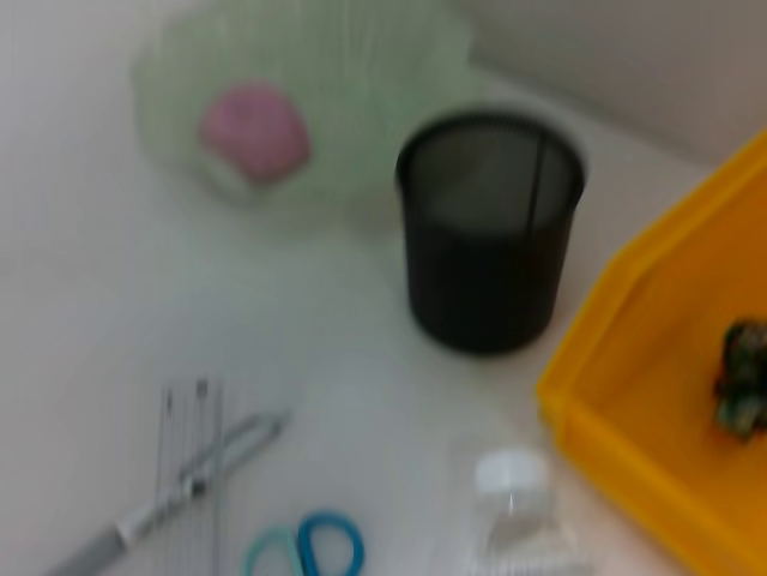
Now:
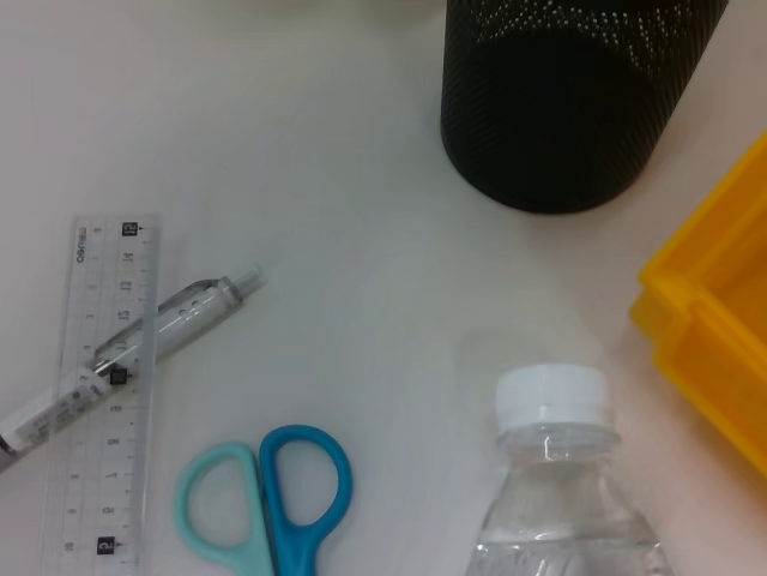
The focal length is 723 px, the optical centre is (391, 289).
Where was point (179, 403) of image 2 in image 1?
[240, 506]
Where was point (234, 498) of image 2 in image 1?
[282, 569]
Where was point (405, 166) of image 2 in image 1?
[388, 331]
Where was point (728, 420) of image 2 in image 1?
[604, 481]
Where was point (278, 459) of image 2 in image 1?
[311, 535]
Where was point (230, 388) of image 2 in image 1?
[275, 492]
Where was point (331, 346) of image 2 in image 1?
[344, 458]
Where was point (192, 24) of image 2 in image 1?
[236, 245]
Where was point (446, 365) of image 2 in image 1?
[424, 465]
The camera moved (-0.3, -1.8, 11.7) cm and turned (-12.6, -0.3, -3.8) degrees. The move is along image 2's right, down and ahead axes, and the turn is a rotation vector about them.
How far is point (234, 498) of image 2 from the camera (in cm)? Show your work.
Match in image 1: (282, 569)
Lens distortion: small
Without the rotation = (282, 569) rotated by (12.6, 0.3, 3.8) degrees = (280, 391)
Parallax in y = 391 - 498 = -107 px
Pixels from centre = 391 - 289 = 102 px
Depth = (focal length * move down - pixels from centre * move ahead) / parallax = (723 * (-1.8) - 102 * 11.7) / (-107) = (-1301.4 - 1193.4) / (-107) = -2494.8 / (-107) = 23.3 cm
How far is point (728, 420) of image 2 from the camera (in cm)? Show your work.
Match in image 1: (604, 481)
Lens distortion: small
Without the rotation = (604, 481) rotated by (12.6, 0.3, 3.8) degrees = (593, 331)
Parallax in x = 593 - 728 = -135 px
Pixels from centre = 593 - 391 = 202 px
Depth = (focal length * move right - pixels from centre * move ahead) / parallax = (723 * (-0.3) - 202 * 11.7) / (-135) = (-216.9 - 2363.4) / (-135) = -2580.3 / (-135) = 19.1 cm
